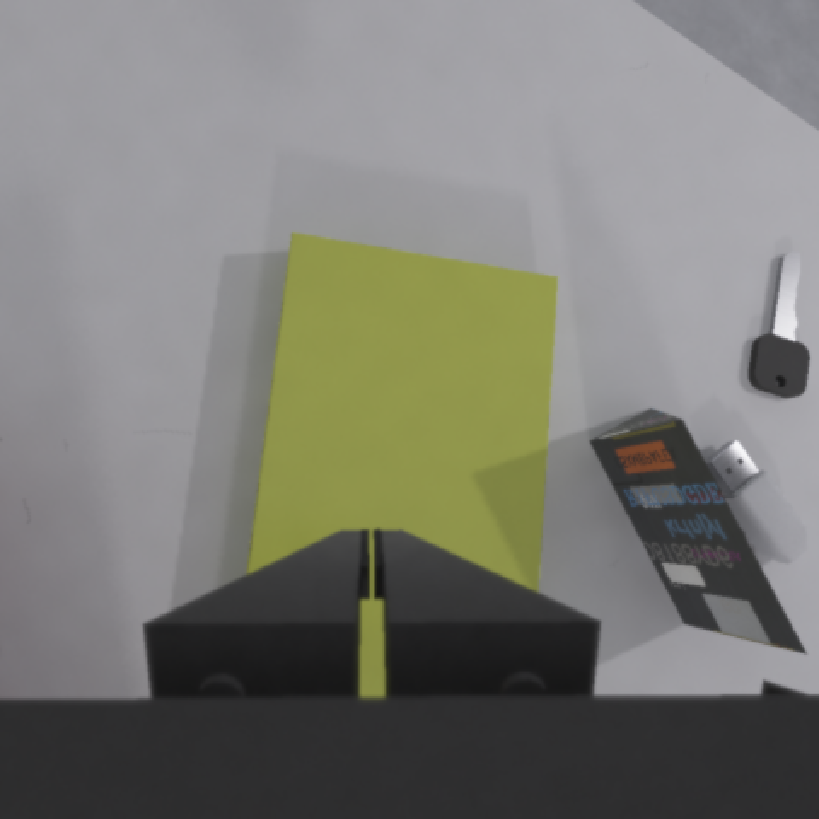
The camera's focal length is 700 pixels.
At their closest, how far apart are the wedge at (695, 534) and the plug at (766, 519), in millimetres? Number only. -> 6
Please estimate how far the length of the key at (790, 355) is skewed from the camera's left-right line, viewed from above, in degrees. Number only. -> 77
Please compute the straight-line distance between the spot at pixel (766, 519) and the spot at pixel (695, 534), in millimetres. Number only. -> 42
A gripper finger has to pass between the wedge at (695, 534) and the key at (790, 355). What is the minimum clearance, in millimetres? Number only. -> 36
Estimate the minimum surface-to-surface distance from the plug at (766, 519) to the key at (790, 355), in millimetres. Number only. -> 23
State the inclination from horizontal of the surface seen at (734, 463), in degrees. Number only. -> 0
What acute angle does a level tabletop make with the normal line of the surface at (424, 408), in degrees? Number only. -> 90
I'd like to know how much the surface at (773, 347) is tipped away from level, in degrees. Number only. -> 0
